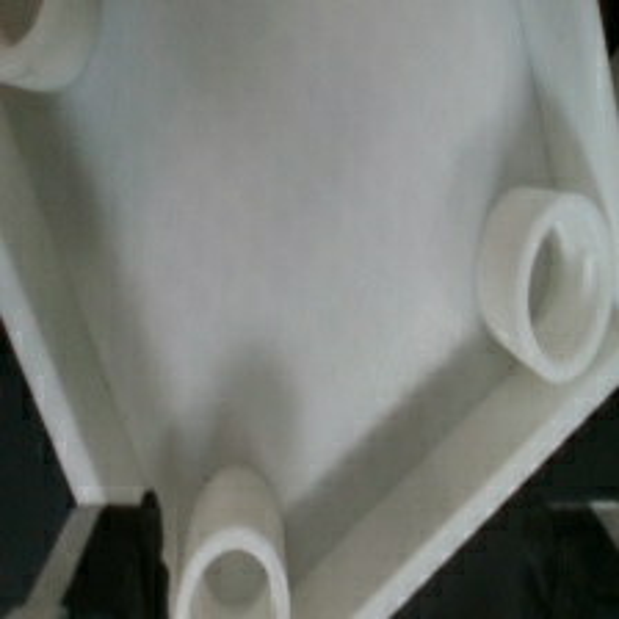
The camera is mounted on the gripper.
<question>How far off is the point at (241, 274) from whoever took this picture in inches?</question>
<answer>It's 5.3 in away.</answer>
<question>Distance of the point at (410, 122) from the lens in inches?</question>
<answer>The camera is 5.5 in from the point at (410, 122).</answer>
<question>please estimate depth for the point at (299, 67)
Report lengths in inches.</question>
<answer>About 5.2 in.</answer>
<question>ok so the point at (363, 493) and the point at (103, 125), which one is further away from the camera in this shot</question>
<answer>The point at (363, 493), by depth.</answer>
